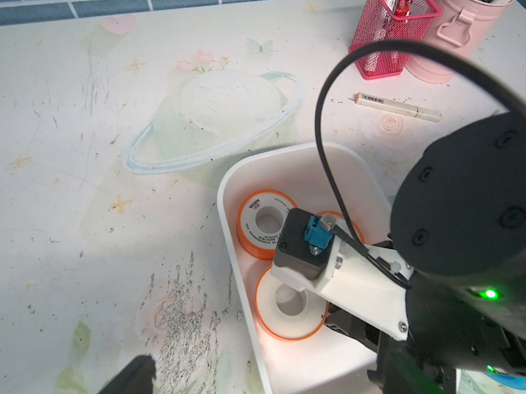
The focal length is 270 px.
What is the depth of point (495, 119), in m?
0.089
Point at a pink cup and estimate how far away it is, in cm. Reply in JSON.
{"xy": [458, 29], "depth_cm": 37.3}
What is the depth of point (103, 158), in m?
0.344
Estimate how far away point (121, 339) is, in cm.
26.6
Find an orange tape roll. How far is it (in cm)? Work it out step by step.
Pixel: (266, 207)
Endpoints: (248, 252), (275, 190)
Apparent span = √((275 - 248)² + (252 - 190)²) = 68 px
Actual span ≈ 7.2 cm
Depth = focal length · actual span / apparent span = 270 · 7.2 / 68 = 28.6 cm
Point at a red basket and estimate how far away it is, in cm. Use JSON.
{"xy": [379, 24], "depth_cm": 38.9}
